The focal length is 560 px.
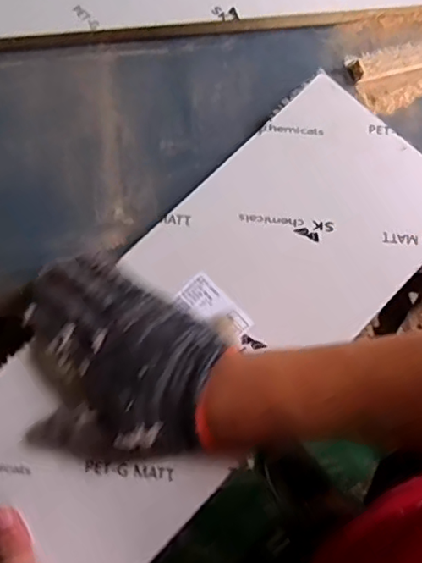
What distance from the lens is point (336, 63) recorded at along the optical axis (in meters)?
0.524

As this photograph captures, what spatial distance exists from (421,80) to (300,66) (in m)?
0.115

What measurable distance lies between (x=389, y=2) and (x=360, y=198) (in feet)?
0.711

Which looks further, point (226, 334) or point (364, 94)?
point (364, 94)

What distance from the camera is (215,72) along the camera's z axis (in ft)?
1.720

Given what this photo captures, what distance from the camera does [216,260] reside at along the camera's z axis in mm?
470

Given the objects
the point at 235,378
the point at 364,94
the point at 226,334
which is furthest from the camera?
the point at 364,94

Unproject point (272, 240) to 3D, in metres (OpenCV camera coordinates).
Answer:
(0.053, -0.036, 0.470)

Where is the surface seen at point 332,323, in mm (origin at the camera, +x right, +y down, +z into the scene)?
(100, 33, 461)

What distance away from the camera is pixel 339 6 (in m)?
0.520

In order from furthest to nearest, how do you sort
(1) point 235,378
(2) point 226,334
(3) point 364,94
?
(3) point 364,94, (2) point 226,334, (1) point 235,378

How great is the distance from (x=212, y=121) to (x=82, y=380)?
0.257 meters

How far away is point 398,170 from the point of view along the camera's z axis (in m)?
0.476

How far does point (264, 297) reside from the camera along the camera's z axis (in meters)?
0.461

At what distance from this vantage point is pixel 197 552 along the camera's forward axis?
1437mm

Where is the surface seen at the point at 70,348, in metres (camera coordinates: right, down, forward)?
(-0.102, 0.047, 0.428)

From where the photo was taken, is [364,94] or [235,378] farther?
[364,94]

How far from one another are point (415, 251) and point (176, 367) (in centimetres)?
22.0

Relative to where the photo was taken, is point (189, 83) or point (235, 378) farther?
point (189, 83)

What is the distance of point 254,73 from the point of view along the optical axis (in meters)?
0.524

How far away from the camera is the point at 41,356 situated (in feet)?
1.462

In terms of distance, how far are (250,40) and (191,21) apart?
0.197 feet

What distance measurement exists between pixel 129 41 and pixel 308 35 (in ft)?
0.574
